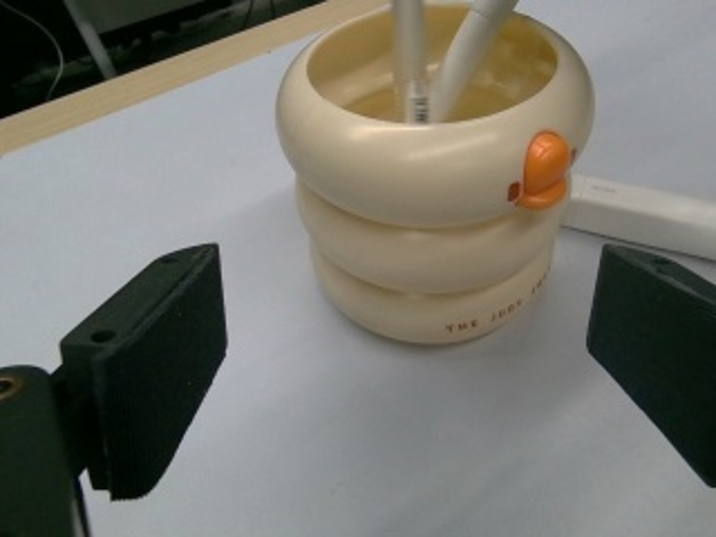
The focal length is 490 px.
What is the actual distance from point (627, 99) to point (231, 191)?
0.803 ft

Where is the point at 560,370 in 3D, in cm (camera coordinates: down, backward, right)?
(3.9, -18.2, 7.7)

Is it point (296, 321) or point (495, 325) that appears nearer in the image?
point (495, 325)

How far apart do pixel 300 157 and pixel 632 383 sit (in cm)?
10.4

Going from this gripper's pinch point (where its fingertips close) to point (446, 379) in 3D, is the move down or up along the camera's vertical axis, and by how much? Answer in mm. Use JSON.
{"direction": "down", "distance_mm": 36}

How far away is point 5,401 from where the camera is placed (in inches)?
2.50

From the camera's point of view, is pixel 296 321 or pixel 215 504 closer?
pixel 215 504

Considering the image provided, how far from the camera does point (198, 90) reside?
34.9 cm

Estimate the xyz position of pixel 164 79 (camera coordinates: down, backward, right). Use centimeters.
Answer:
(-15.6, -40.2, -15.9)

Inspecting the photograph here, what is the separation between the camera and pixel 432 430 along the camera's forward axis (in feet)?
0.568

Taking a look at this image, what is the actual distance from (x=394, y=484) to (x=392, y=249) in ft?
0.260

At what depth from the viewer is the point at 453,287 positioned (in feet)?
0.521

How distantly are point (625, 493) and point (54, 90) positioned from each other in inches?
66.97

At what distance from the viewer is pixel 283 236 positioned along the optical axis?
0.245m

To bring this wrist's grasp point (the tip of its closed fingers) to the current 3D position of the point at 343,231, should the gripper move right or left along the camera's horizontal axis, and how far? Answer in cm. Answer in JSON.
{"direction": "left", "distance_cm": 1.9}

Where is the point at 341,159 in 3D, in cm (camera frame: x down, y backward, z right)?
(-3.0, -13.4, -0.5)

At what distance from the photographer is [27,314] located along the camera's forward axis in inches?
9.03

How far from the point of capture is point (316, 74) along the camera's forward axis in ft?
0.539

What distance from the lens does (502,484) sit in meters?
0.159

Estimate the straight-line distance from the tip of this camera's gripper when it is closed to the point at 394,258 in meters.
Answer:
0.043

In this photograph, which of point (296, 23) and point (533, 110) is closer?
point (533, 110)

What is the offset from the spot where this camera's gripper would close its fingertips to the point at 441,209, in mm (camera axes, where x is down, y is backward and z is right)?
(-23, -21, 9)

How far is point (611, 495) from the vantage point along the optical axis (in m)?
0.153

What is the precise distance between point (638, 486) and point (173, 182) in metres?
0.266

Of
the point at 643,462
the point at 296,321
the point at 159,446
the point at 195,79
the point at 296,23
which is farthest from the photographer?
the point at 296,23

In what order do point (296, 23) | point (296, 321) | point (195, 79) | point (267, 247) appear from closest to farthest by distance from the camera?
point (296, 321)
point (267, 247)
point (195, 79)
point (296, 23)
